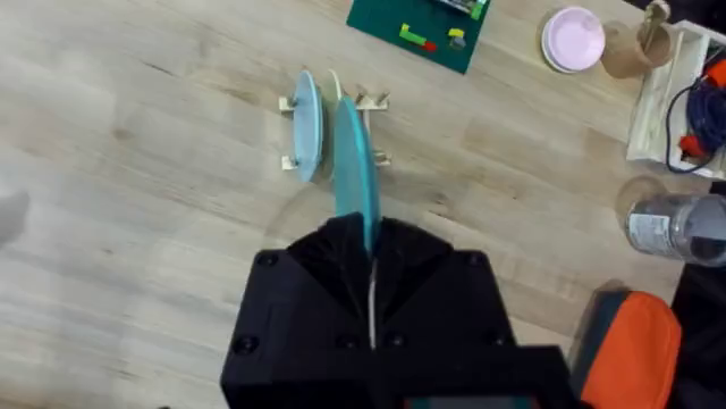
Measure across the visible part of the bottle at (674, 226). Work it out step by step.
Real span ≈ 8.4 cm
Endpoints: (674, 193), (674, 259)
Span in pixels = 259 − 193 = 66 px
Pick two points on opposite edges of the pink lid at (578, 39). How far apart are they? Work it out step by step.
Real span ≈ 8.6 cm
Endpoints: (540, 39), (605, 39)
Span in pixels = 605 − 540 = 65 px
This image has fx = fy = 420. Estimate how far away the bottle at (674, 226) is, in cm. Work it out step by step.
Distance = focal length × real span ÷ span in pixels = 420 × 8.4 ÷ 66 = 53.5 cm
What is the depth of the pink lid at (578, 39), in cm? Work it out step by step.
Distance = focal length × real span ÷ span in pixels = 420 × 8.6 ÷ 65 = 55.6 cm
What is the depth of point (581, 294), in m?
0.563
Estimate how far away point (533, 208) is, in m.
0.548
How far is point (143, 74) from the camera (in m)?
0.463
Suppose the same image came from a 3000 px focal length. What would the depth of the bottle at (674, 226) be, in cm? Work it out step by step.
Distance = focal length × real span ÷ span in pixels = 3000 × 8.4 ÷ 66 = 381.8 cm
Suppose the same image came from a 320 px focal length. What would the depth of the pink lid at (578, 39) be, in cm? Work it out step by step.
Distance = focal length × real span ÷ span in pixels = 320 × 8.6 ÷ 65 = 42.3 cm
